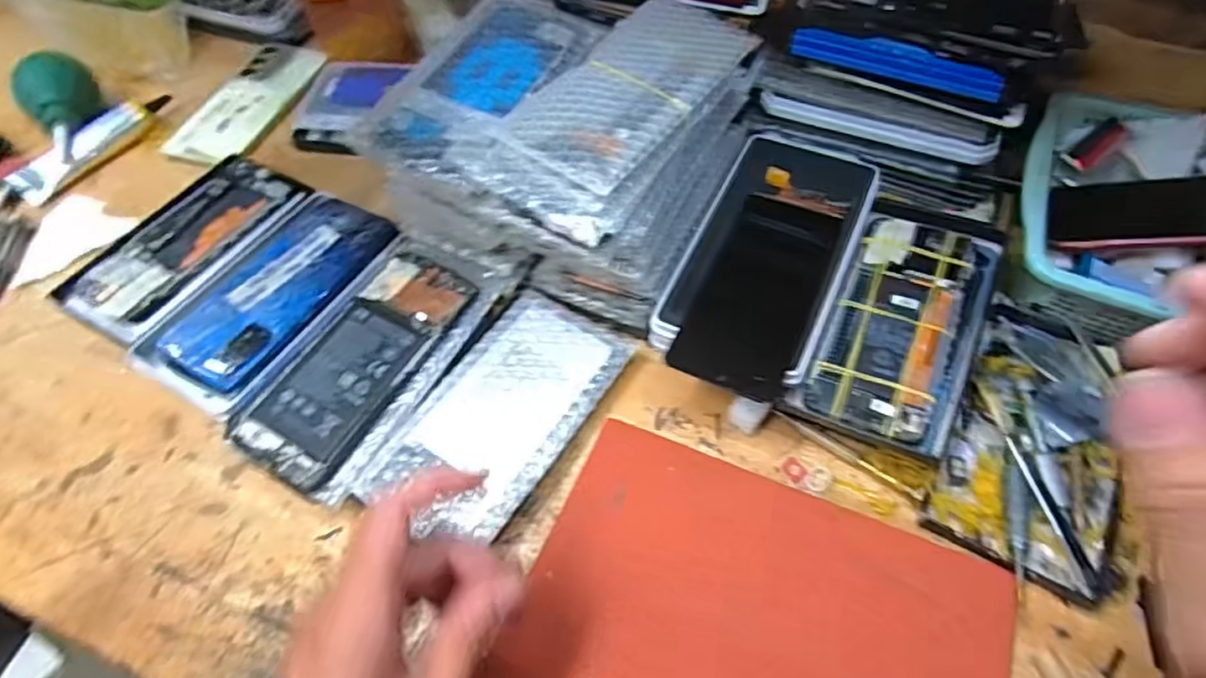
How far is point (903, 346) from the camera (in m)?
0.41
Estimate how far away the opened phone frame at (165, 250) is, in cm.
52.1
